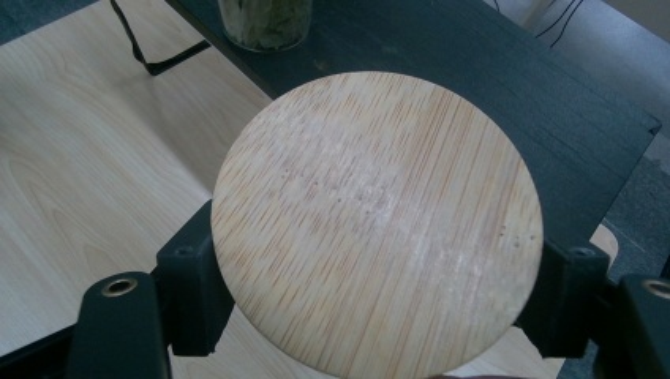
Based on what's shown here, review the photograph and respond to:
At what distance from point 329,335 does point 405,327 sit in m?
0.015

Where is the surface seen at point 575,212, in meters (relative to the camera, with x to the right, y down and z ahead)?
(0.162, 0.015, 0.229)

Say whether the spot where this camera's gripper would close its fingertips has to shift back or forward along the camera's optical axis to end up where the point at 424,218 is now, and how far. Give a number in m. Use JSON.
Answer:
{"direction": "back", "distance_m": 0.039}

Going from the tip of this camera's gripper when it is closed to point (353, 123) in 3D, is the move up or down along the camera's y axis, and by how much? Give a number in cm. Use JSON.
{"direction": "up", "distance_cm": 2.2}

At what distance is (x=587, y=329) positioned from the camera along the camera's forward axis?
75 mm

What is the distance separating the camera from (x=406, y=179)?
77mm

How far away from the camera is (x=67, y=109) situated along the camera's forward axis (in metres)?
0.502

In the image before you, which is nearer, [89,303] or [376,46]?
[89,303]

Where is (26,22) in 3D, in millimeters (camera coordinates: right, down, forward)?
(-1121, -607, 1246)

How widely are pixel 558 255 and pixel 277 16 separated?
0.740ft

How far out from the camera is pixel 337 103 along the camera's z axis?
83 millimetres

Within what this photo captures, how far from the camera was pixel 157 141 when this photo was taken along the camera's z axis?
0.495 metres

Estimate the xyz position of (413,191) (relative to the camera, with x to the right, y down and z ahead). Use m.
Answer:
(0.017, 0.000, 0.076)

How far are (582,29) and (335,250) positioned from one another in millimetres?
2185

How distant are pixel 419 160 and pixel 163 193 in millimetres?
457

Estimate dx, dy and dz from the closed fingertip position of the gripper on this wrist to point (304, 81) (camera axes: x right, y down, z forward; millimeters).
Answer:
(-31, -87, 141)

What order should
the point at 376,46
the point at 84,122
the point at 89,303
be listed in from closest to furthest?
the point at 89,303 → the point at 376,46 → the point at 84,122

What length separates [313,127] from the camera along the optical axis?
81 mm

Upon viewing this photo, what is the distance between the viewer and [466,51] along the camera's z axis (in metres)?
0.284

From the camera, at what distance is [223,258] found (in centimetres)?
7.3

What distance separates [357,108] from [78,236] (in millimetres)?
478

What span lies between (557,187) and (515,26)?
0.521ft

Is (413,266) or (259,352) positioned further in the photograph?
(259,352)

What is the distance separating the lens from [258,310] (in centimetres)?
6.8

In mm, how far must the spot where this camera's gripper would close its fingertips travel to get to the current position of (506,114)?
202

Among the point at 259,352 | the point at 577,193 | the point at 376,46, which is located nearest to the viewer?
the point at 577,193

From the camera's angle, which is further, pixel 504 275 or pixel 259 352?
pixel 259 352
